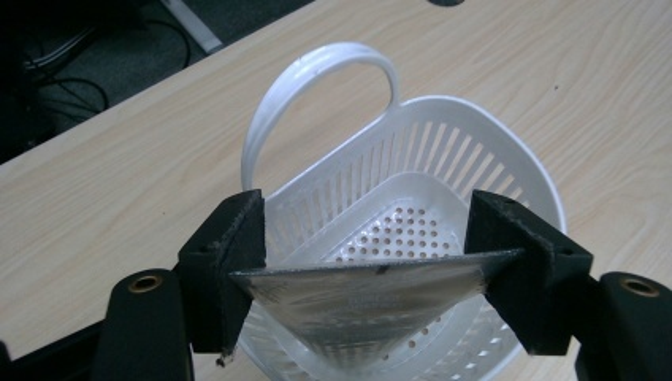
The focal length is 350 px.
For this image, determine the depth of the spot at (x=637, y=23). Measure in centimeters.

The spot at (x=637, y=23) appears at a camera distance of 36.0 centimeters.

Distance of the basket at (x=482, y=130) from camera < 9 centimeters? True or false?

false

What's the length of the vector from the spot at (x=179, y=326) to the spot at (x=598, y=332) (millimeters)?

As the crow flies, the spot at (x=179, y=326) to the spot at (x=598, y=332) is 75 millimeters.

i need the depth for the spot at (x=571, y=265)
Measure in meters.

The distance from the camera to the spot at (x=571, y=265) is 0.067 meters.

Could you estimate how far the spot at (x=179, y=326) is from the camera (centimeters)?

The spot at (x=179, y=326) has a depth from the camera of 5.7 centimeters.

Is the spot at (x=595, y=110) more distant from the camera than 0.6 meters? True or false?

false

